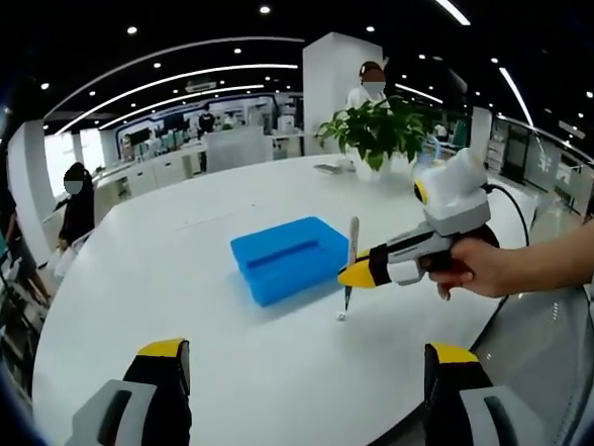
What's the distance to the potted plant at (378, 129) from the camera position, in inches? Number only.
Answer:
22.7
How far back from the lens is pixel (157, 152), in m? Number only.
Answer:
4.367
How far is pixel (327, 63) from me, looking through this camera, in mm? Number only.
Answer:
2655
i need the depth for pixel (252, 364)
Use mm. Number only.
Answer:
207
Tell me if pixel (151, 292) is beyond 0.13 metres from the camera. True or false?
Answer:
True.
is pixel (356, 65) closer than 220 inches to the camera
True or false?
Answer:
True.
